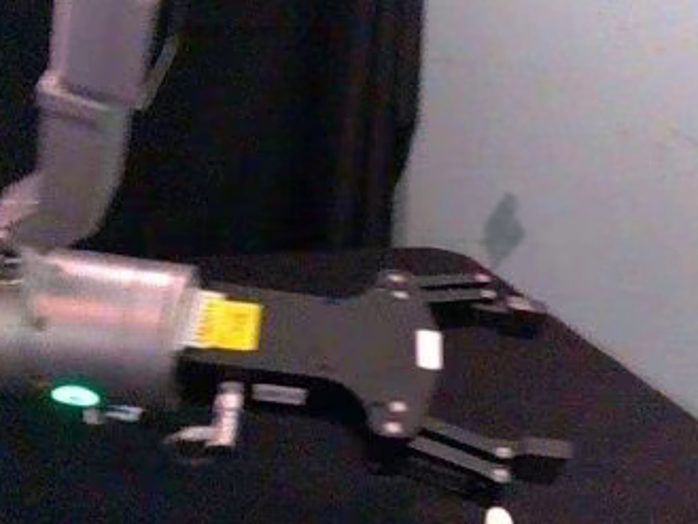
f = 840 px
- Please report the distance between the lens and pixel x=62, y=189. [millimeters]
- Looks like 273mm.
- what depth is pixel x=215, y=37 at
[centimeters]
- Roughly 89.0cm.
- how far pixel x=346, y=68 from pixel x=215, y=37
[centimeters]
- Somewhere around 13.9cm.
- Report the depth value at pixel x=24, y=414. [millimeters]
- Around 526mm.
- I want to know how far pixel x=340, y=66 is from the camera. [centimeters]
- 92.7cm from the camera.
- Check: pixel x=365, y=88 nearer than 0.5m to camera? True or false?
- false
